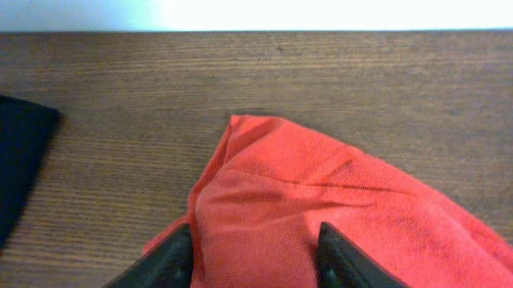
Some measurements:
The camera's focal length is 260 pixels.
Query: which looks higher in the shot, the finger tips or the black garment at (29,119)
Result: the black garment at (29,119)
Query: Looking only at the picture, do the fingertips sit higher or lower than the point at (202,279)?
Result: higher
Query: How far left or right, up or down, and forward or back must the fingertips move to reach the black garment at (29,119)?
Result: left: 0.138 meters / up: 0.017 meters / forward: 0.076 meters
